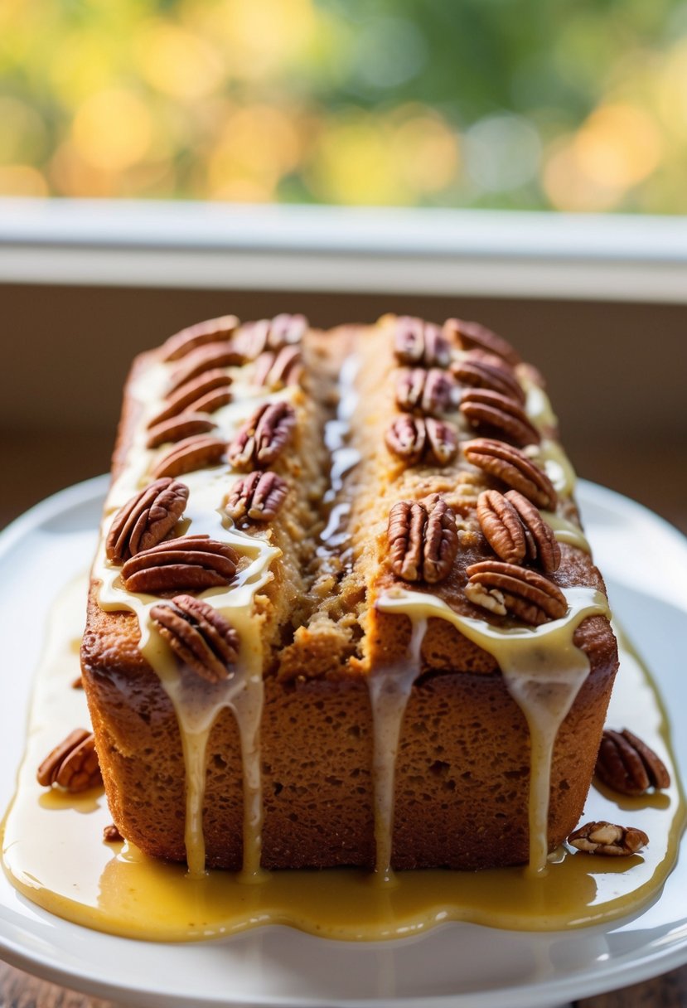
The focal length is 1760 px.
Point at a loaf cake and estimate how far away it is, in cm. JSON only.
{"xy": [344, 602], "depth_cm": 42.0}
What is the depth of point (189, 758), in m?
0.396
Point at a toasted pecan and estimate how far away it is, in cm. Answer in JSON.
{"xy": [181, 565], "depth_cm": 40.5}
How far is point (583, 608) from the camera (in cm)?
40.6
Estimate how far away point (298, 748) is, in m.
0.401
